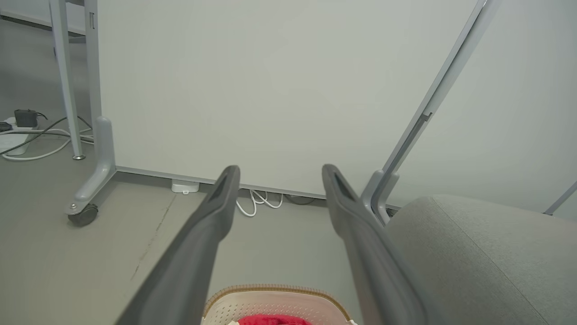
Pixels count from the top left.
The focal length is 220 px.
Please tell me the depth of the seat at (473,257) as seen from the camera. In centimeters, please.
That's 43.2 centimetres.
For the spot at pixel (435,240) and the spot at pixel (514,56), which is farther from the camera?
It's the spot at pixel (514,56).
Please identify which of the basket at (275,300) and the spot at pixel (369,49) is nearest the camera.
It's the basket at (275,300).
